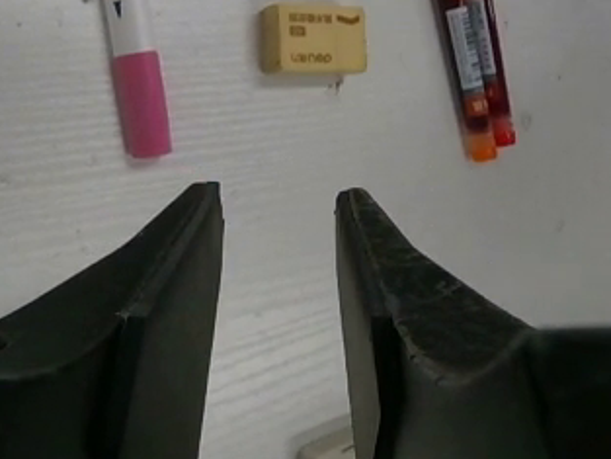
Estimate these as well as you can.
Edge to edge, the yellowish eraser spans 2.2 cm.
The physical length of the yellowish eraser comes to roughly 3.5 cm.
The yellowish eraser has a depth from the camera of 24.0 cm.
